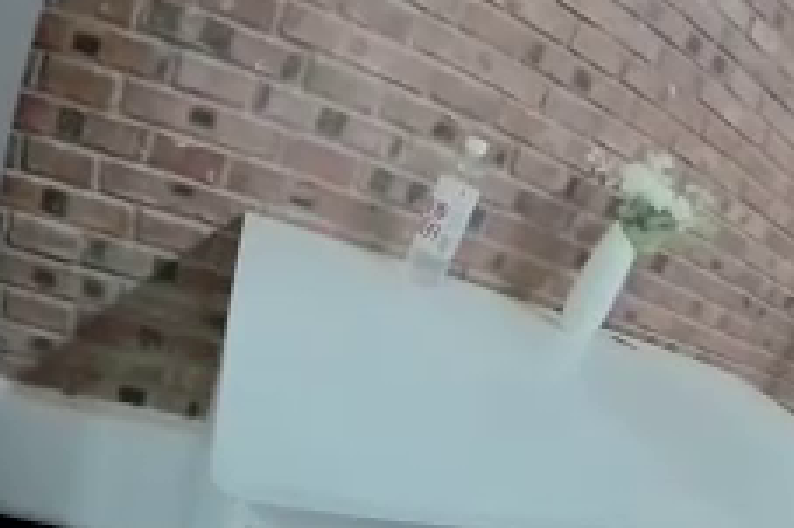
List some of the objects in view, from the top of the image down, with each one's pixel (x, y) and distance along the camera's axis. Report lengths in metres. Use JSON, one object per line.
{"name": "clear bottle", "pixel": [452, 201], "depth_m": 0.724}
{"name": "white flower vase", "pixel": [610, 264], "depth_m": 0.822}

